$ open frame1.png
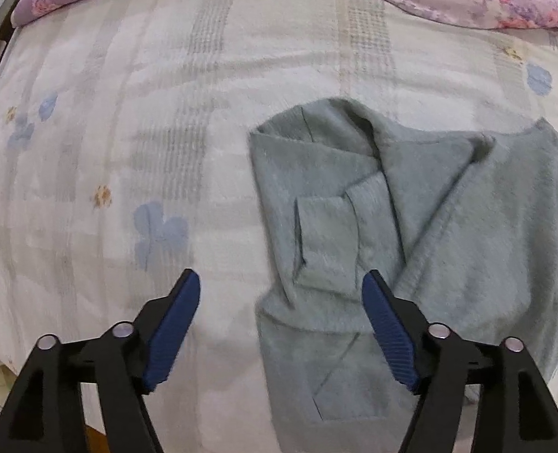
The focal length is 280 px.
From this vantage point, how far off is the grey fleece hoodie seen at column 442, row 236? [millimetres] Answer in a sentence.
The grey fleece hoodie seen at column 442, row 236 sits 264 mm from the camera.

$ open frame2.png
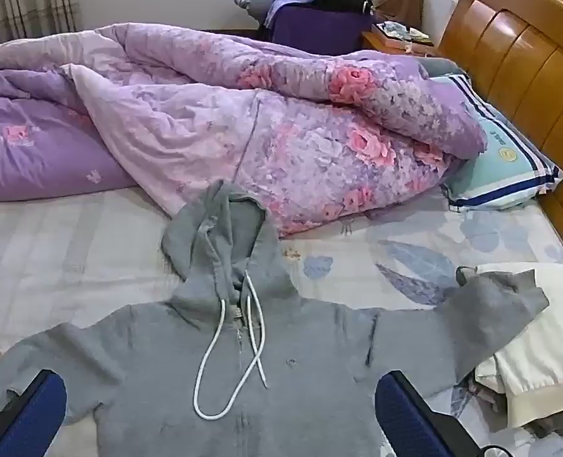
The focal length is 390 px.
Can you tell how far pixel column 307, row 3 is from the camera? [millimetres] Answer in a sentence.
In camera coordinates, pixel column 307, row 3 has a depth of 1817 mm.

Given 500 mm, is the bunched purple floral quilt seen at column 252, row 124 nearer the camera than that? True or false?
false

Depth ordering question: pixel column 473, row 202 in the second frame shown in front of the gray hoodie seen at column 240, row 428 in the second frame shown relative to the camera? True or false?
false

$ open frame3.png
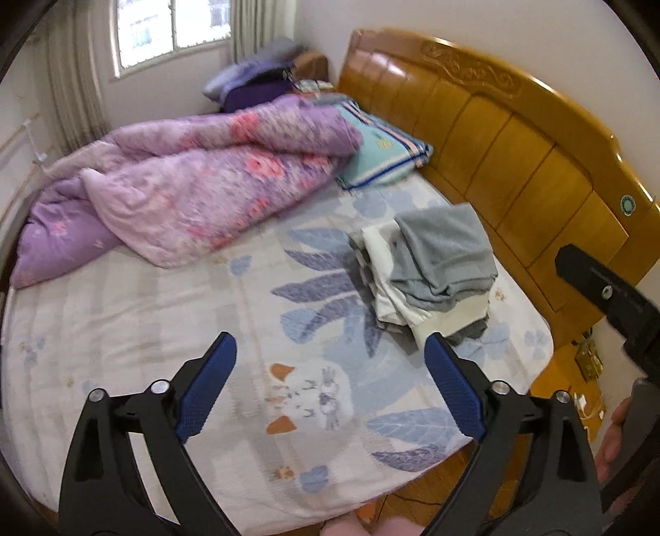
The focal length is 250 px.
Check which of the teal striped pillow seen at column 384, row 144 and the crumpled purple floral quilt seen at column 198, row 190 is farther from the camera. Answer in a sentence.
Of the teal striped pillow seen at column 384, row 144 and the crumpled purple floral quilt seen at column 198, row 190, the more remote from the camera is the teal striped pillow.

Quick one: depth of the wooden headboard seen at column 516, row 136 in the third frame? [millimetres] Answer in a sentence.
In camera coordinates, the wooden headboard seen at column 516, row 136 in the third frame has a depth of 540 mm.

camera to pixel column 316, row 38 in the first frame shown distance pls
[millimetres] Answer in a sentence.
The distance between the lens and pixel column 316, row 38 in the first frame shown is 295 mm.

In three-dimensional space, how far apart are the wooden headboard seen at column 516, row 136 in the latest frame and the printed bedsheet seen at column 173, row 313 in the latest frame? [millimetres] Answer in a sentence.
The printed bedsheet seen at column 173, row 313 in the latest frame lies at a distance from the wooden headboard seen at column 516, row 136 in the latest frame of about 1092 mm.

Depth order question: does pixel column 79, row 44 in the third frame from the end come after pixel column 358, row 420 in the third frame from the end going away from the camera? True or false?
true

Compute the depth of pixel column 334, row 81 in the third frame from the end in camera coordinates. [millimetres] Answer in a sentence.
The z-distance from the camera to pixel column 334, row 81 in the third frame from the end is 292 mm.

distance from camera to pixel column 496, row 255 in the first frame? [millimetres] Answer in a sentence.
The image puts pixel column 496, row 255 in the first frame at a depth of 254 mm.

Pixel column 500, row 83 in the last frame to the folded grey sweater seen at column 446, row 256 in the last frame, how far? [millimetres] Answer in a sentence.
The 3D distance between pixel column 500, row 83 in the last frame and the folded grey sweater seen at column 446, row 256 in the last frame comes to 644 mm.

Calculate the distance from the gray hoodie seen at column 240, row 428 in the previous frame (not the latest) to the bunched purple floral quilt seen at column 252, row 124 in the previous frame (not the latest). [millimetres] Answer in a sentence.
The segment joining the gray hoodie seen at column 240, row 428 in the previous frame (not the latest) and the bunched purple floral quilt seen at column 252, row 124 in the previous frame (not the latest) has a length of 642 mm.

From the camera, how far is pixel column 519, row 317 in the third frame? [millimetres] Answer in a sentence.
The image puts pixel column 519, row 317 in the third frame at a depth of 578 mm.

